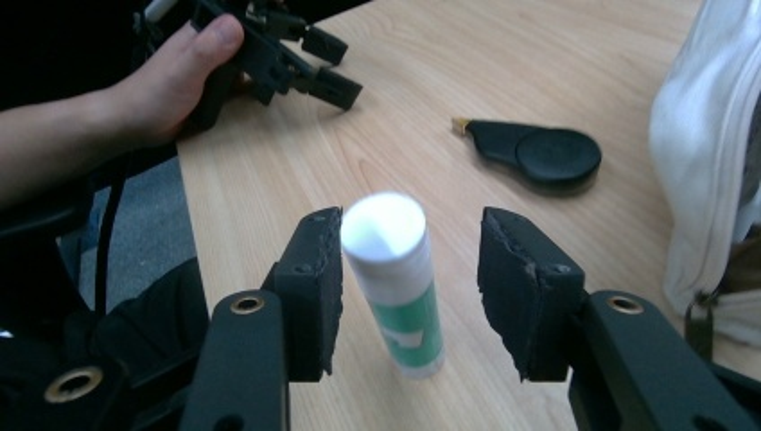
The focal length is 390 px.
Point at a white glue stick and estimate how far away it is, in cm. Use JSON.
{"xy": [395, 277], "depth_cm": 11.2}
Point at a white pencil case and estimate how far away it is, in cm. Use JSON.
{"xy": [709, 162], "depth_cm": 12.1}
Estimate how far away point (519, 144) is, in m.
0.240
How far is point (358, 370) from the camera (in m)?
0.184
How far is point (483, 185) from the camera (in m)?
0.246
